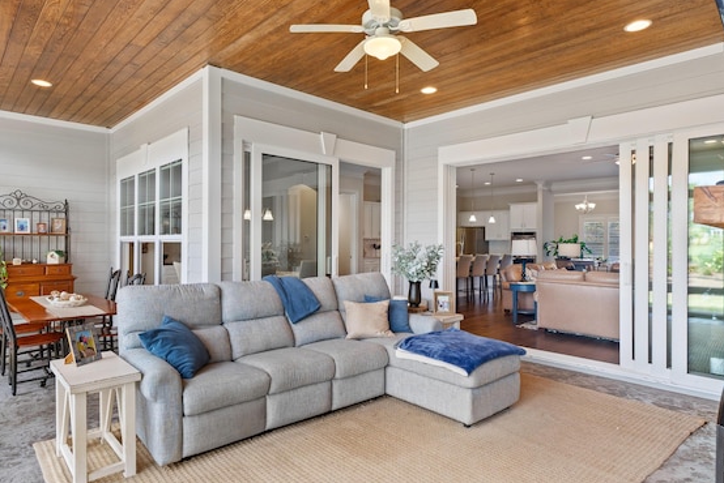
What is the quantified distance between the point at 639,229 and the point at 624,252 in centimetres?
28

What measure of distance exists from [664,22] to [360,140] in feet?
10.7

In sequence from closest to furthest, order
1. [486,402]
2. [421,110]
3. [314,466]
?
1. [314,466]
2. [486,402]
3. [421,110]

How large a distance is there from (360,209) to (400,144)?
2.34 meters

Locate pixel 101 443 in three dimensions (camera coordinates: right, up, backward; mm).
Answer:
(-1691, -1309, -2871)

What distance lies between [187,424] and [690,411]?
147 inches

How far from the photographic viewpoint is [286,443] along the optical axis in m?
2.90

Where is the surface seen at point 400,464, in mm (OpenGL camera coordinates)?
(225, -1312, -2634)

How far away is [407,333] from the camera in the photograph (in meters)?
4.09

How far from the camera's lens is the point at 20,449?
2.79 metres

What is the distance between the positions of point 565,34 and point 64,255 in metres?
6.63

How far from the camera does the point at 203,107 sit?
432cm

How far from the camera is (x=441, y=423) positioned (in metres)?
3.21

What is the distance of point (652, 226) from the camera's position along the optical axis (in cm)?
421

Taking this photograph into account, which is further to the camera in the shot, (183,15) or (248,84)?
(248,84)

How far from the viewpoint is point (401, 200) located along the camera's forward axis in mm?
6244

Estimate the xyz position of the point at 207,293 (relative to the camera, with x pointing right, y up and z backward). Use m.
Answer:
(-1.19, -0.40, -3.43)

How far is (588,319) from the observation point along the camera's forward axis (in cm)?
581

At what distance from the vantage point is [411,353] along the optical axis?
3.45 meters

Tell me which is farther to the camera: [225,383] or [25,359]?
[25,359]

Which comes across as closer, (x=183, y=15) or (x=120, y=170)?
(x=183, y=15)

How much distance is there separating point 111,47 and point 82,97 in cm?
173

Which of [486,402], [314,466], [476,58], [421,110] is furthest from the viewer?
[421,110]
